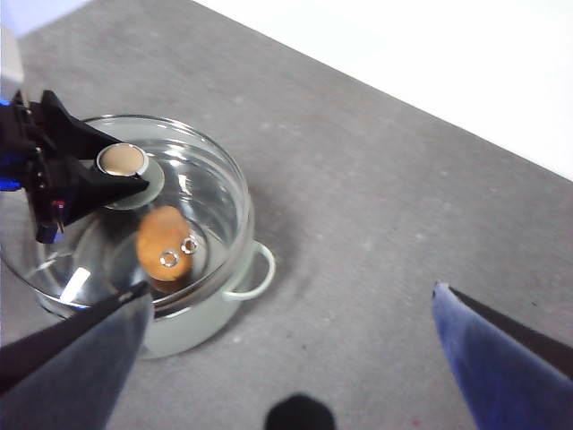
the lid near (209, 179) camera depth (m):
0.499
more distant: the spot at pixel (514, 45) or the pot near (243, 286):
spot at pixel (514, 45)
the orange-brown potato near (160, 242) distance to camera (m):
0.456
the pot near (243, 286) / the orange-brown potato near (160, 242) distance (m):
0.106
